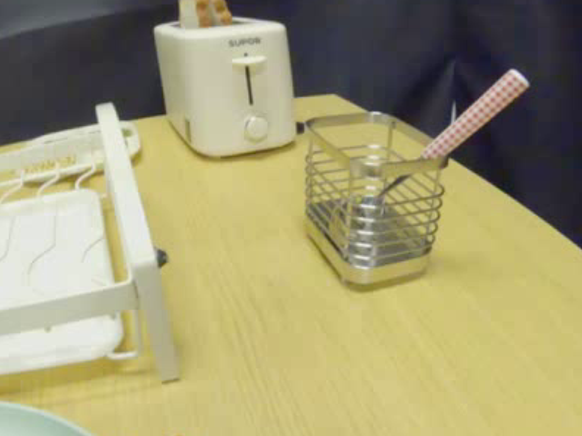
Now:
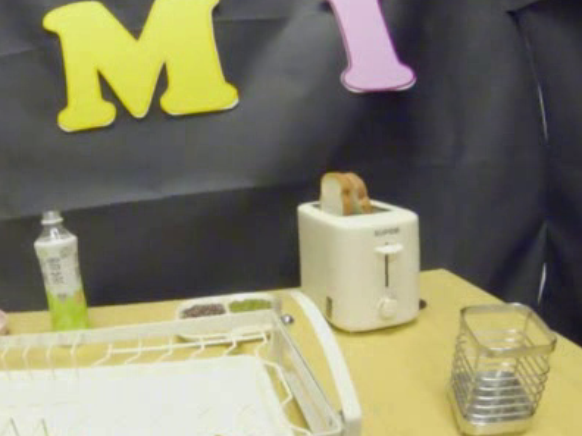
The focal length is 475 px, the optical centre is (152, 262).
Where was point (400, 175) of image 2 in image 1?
[280, 1]
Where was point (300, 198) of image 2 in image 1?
[159, 20]
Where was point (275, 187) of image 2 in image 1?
[134, 13]
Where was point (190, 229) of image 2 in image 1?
[40, 70]
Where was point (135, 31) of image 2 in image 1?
out of view
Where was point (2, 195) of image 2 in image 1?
out of view
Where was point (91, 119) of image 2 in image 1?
out of view
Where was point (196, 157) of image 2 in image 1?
out of view
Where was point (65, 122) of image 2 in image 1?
out of view
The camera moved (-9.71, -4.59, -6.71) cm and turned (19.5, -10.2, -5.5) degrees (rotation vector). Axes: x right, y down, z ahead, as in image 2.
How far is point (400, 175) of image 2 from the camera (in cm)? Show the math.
Match in image 1: (280, 1)
Lens distortion: too large to triangulate
Depth by eye ≈ 85.6 cm
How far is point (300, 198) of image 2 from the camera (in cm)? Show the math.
Match in image 1: (159, 20)
Lens distortion: too large to triangulate
Depth by eye ≈ 87.6 cm
